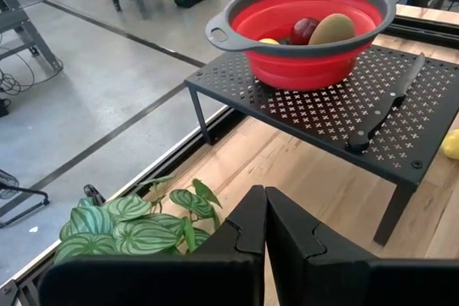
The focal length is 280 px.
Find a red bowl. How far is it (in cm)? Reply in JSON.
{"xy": [291, 67], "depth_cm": 29.8}
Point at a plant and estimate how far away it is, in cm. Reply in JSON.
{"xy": [121, 228], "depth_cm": 25.3}
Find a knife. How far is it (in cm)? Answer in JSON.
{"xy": [368, 127], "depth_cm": 28.2}
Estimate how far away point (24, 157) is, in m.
1.875
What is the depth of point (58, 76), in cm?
260.4
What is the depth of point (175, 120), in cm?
193.3
